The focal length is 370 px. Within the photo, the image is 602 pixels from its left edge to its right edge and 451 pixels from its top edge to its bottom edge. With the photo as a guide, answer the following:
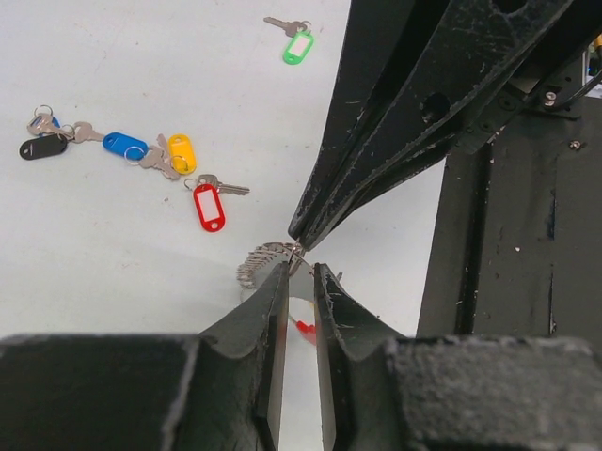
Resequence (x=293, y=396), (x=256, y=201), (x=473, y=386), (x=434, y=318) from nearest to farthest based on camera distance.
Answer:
(x=473, y=386) < (x=293, y=396) < (x=434, y=318) < (x=256, y=201)

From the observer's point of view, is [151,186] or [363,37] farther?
[151,186]

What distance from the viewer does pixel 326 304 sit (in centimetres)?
10.2

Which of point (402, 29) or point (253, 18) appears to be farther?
point (253, 18)

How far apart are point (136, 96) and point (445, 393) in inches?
17.20

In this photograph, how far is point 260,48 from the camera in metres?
0.416

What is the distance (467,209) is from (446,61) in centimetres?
27.6

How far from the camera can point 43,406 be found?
31 mm

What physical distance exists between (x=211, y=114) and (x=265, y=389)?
0.360m

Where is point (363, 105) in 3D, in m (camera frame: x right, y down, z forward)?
(0.019, -0.040, 0.119)

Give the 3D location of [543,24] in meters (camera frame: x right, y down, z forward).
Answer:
(0.053, -0.045, 0.080)

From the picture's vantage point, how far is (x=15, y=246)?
1.075 ft

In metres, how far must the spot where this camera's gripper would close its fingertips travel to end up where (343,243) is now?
0.184

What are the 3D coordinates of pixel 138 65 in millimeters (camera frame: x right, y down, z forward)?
(-185, -183, 408)

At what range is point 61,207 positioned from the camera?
34.2 cm

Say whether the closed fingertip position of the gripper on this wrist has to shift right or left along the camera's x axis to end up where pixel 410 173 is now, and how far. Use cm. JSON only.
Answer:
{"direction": "right", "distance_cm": 5.0}

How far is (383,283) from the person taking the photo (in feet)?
1.038

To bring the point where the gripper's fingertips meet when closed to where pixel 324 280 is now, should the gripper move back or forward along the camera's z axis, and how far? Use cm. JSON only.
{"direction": "back", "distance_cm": 2.5}

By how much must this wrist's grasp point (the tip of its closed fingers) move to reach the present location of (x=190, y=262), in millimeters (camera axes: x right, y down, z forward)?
(-98, 12, 171)

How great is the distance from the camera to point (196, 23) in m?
0.432

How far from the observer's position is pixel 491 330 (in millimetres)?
297

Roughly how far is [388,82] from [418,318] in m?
0.236

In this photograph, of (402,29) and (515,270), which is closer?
(402,29)

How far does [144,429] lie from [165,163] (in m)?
0.356

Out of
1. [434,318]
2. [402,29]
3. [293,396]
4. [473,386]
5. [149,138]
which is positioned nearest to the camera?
[473,386]

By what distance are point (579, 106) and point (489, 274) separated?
0.217m

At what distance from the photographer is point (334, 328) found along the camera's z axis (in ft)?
0.276
